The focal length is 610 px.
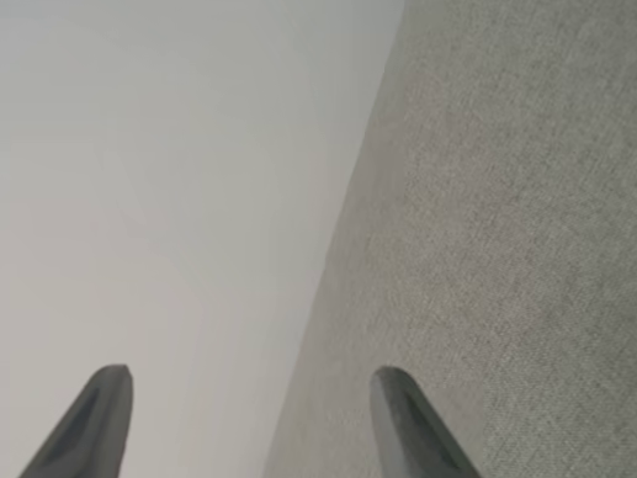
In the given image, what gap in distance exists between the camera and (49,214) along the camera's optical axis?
0.54 m

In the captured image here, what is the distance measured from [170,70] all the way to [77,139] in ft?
0.33

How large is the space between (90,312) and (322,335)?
31.0 cm

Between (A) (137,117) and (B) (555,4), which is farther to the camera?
(A) (137,117)

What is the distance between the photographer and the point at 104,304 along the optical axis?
0.59 meters

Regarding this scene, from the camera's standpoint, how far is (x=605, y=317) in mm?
165

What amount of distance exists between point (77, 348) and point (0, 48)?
285 mm

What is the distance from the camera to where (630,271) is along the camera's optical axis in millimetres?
160

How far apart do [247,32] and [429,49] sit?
0.26 m

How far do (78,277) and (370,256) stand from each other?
35.9 cm

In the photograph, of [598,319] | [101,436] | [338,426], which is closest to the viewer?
[101,436]

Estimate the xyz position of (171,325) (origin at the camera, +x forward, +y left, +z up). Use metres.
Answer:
(0.616, 0.151, -0.089)

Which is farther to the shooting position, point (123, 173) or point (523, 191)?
point (123, 173)

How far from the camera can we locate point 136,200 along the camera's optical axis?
557mm

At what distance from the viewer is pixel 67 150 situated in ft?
1.72

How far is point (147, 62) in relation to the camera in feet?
1.70

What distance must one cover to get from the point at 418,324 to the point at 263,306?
39.8cm

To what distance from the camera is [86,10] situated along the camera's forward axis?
49.1 cm

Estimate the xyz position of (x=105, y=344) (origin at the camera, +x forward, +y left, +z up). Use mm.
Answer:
(604, 220, -107)

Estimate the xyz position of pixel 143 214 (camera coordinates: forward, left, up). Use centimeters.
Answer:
(56.4, 16.3, 2.3)

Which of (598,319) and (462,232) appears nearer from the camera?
(598,319)

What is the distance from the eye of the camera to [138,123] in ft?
1.75

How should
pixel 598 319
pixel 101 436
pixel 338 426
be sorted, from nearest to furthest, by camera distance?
pixel 101 436 < pixel 598 319 < pixel 338 426
